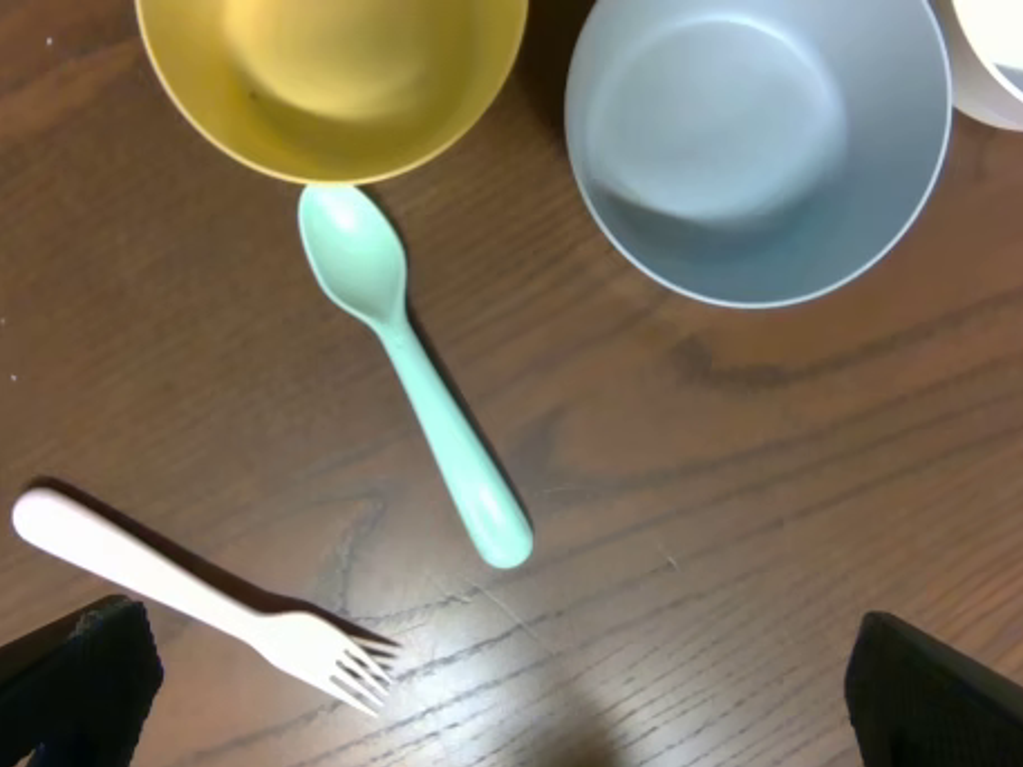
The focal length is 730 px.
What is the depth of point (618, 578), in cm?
28.8
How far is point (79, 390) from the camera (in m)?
0.276
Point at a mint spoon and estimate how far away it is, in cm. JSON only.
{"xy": [350, 238], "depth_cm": 26.3}
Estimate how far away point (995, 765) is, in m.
0.068
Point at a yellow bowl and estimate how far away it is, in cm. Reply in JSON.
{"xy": [334, 88], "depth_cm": 26.3}
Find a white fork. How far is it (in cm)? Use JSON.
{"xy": [296, 638], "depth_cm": 28.5}
